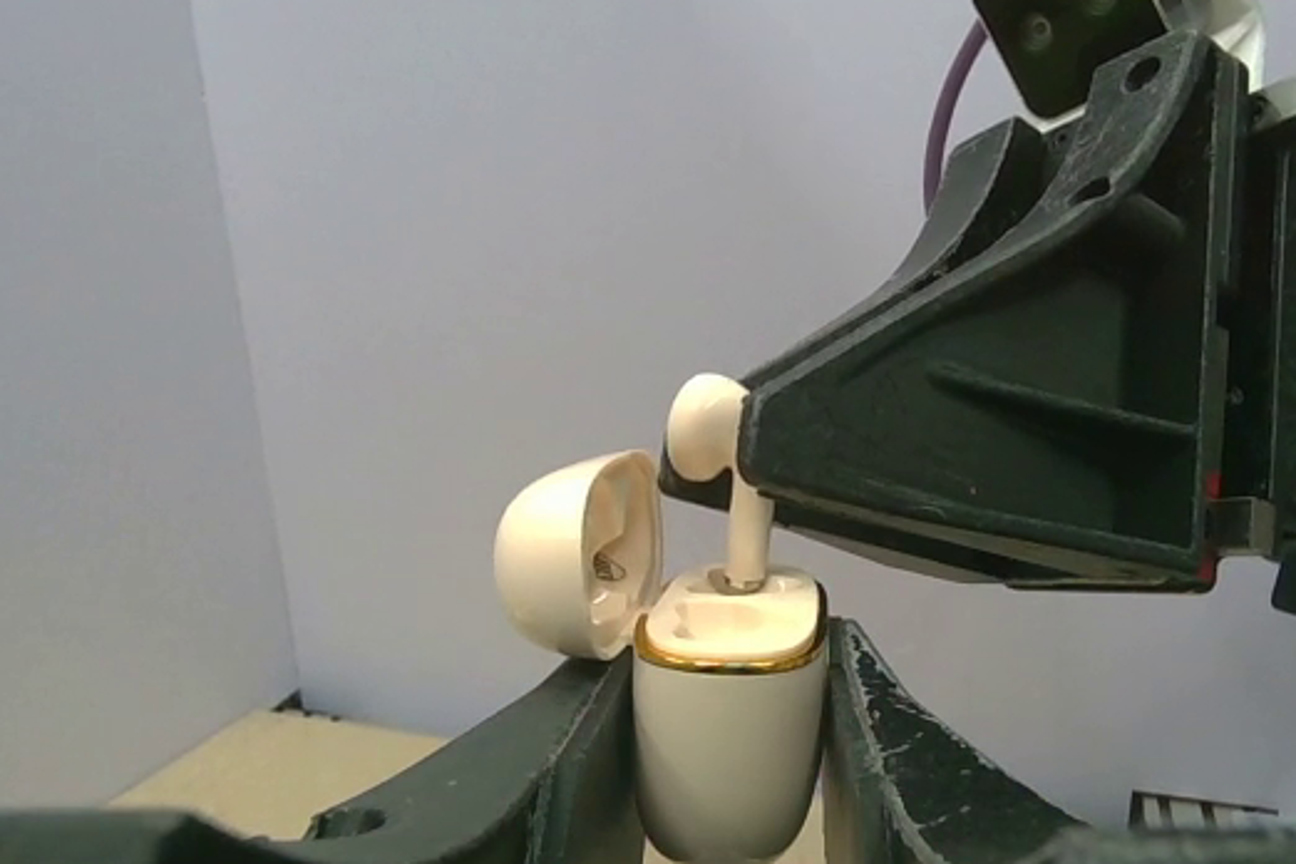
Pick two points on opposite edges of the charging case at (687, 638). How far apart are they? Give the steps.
Real span ≈ 4.9 cm
Edge pixels: (577, 464), (803, 821)
Span in the image = √((803 − 577)² + (821 − 464)²) = 423 px
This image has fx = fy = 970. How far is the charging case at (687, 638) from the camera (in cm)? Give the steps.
Depth = focal length × real span / span in the image = 970 × 4.9 / 423 = 11.2 cm
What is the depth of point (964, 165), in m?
0.219
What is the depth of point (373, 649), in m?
0.855
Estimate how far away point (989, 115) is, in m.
0.601
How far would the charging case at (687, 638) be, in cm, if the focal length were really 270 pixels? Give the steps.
Depth = focal length × real span / span in the image = 270 × 4.9 / 423 = 3.1 cm
